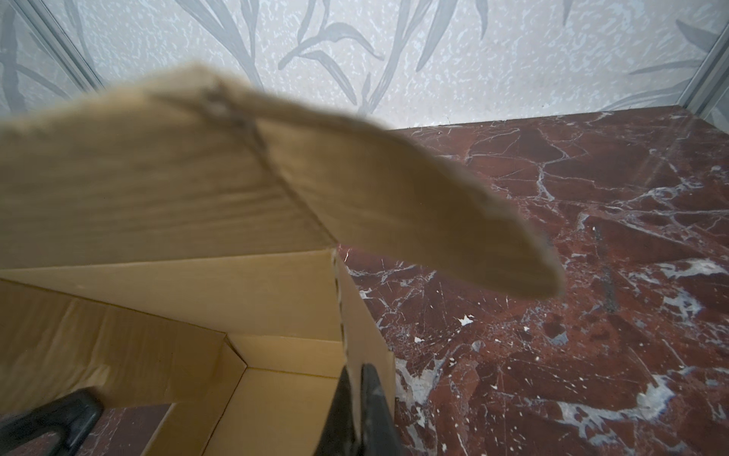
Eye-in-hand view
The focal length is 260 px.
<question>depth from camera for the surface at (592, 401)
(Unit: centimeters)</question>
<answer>19.5 centimetres</answer>
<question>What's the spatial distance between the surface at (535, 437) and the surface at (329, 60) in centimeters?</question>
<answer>58.6 centimetres</answer>
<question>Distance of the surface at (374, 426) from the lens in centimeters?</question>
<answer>6.5 centimetres</answer>
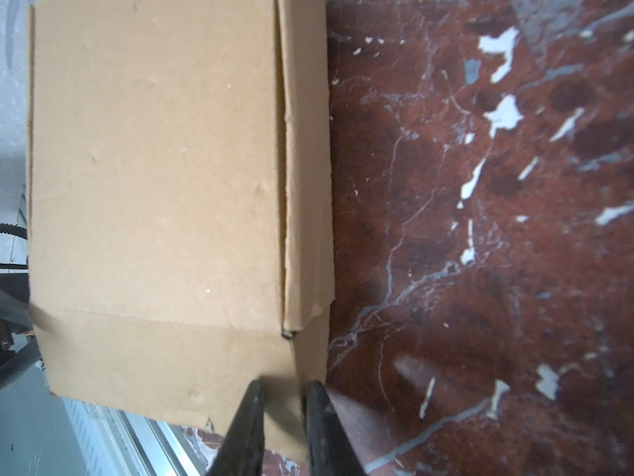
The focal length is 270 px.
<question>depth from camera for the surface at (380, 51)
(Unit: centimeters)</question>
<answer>12.5 centimetres</answer>
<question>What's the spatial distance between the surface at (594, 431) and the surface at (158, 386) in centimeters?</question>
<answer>14.8 centimetres</answer>
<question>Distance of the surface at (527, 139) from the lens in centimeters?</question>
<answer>9.9 centimetres</answer>
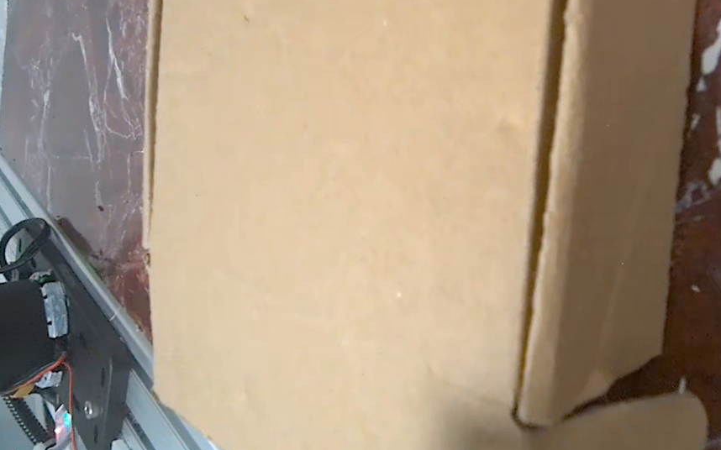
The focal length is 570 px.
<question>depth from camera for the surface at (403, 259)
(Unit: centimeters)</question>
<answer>10.1 centimetres</answer>
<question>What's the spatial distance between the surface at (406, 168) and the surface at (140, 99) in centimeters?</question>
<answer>27.5 centimetres</answer>
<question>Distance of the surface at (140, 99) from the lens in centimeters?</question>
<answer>33.8 centimetres</answer>
